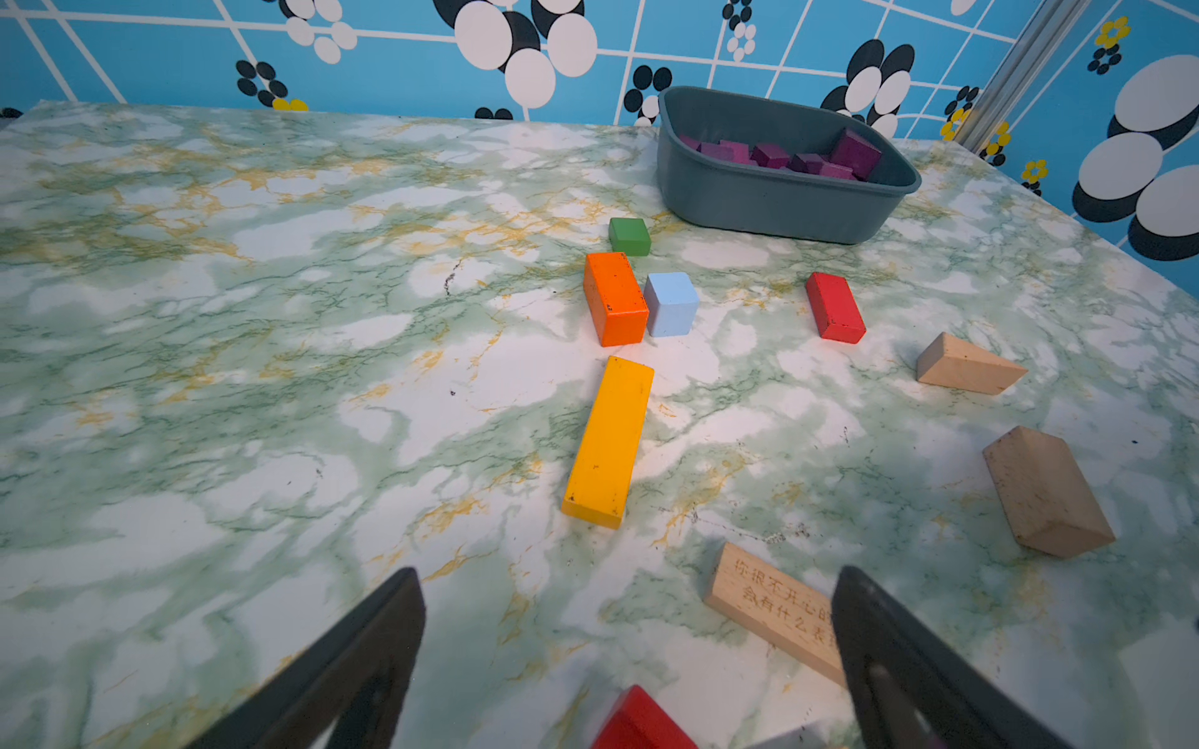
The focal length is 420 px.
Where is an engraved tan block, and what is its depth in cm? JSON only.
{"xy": [768, 602], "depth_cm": 18.7}
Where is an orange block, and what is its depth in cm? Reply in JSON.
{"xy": [609, 282], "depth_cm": 28.4}
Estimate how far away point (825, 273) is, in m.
0.36
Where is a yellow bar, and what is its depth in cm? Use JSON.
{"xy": [601, 474], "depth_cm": 21.2}
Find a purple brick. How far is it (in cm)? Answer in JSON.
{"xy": [855, 154], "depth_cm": 44.7}
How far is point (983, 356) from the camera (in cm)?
29.6
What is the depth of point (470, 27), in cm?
42.1
